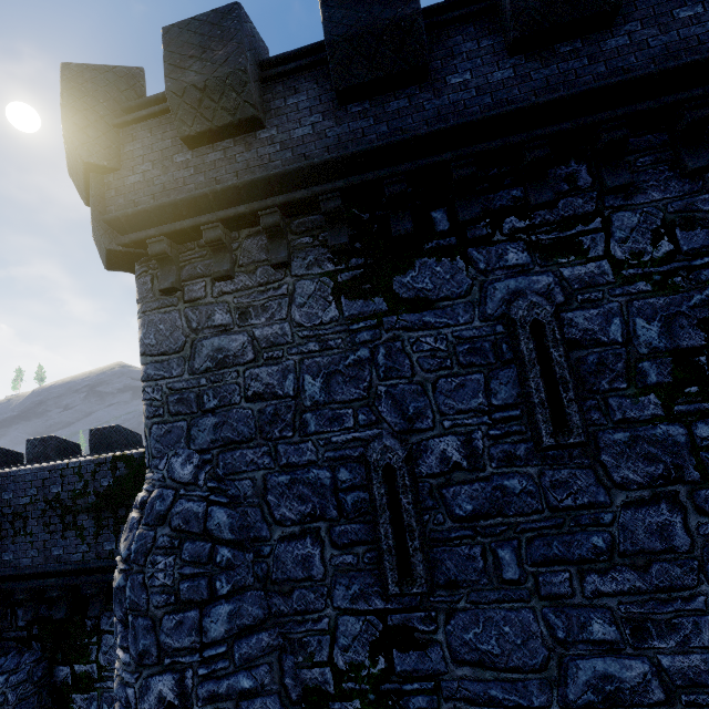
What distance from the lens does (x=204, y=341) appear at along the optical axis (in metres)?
5.89

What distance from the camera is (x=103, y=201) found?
600cm

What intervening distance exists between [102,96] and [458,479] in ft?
28.0

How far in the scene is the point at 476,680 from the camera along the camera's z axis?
15.0 ft

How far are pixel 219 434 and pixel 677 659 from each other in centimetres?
659

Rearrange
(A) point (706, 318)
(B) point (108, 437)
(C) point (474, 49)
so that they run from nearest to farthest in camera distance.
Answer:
(A) point (706, 318), (C) point (474, 49), (B) point (108, 437)

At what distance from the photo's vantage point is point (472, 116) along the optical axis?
497cm

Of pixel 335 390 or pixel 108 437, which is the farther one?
pixel 108 437

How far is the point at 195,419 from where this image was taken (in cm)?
574

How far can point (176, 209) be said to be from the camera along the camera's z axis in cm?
577

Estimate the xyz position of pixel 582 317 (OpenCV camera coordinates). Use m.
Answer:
(3.14, -0.51, 4.89)

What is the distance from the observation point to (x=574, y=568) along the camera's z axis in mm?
4531

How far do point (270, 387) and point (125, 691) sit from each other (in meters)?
4.50

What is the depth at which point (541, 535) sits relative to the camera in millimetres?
4648

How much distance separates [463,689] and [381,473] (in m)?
2.87

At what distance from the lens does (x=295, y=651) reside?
16.4 ft

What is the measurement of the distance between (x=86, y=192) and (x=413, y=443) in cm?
723

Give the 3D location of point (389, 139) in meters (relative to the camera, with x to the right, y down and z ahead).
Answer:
(0.51, -3.14, 5.16)

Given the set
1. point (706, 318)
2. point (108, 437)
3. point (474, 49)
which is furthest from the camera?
point (108, 437)

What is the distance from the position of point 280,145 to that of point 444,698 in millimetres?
8131

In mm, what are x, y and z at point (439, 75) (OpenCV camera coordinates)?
(1245, -4092, 5207)

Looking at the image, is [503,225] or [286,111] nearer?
[503,225]
